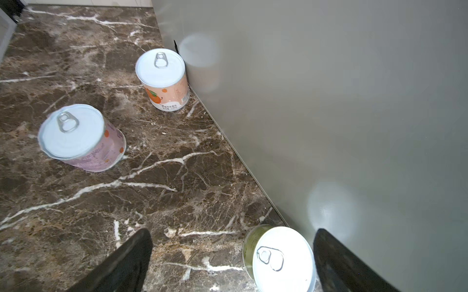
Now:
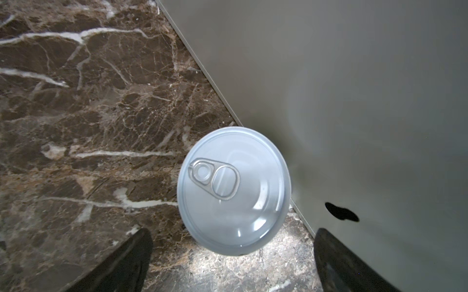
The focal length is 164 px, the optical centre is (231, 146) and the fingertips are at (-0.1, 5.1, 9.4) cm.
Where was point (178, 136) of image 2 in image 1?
[237, 219]
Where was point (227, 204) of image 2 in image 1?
[279, 275]
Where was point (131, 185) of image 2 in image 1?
[211, 254]
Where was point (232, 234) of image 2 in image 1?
out of view
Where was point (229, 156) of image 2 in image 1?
[279, 245]
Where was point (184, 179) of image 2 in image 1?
[254, 260]
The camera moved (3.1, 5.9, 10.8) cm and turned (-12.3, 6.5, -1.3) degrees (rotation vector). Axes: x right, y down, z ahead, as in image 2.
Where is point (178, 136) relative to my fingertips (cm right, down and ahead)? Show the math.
Match in image 1: (237, 219)
Lens distortion: small, but non-square pixels can throw off triangulation
Depth ≈ 16.1 cm
Right of the camera = (x − centre x) × depth ÷ focal length = (178 − 231) × 16.1 ÷ 164 = -5.2 cm
Down from the camera = (y − centre y) × depth ÷ focal length = (136 − 146) × 16.1 ÷ 164 = -1.0 cm
Offset = (right, down, depth) − fingertips = (-5.2, -1.0, 16.1) − (-0.1, 5.1, 9.4) = (-5.1, -6.1, 6.7) cm
Between the fingers? no
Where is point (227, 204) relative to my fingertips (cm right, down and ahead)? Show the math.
Match in image 1: (279, 275)
Lens distortion: small
Corrected for the turn = (279, 275) rotated by (12.3, -6.5, 1.3) degrees = (253, 224)
Parallax in x = 253 − 227 = 26 px
Pixels from centre = 253 − 231 = 22 px
Depth = (focal length × move right − pixels from centre × move ahead) ÷ parallax = (164 × 3.1 − 22 × 10.8) ÷ 26 = (508.4 − 237.6) ÷ 26 = 270.8 ÷ 26 = 10.4 cm
Right of the camera ≈ -0.3 cm
Down from the camera ≈ 3.4 cm
Offset = (right, down, depth) − fingertips = (-0.3, 3.4, 10.4) − (-0.1, 5.1, 9.4) = (-0.2, -1.7, 1.0) cm
Between the fingers? no
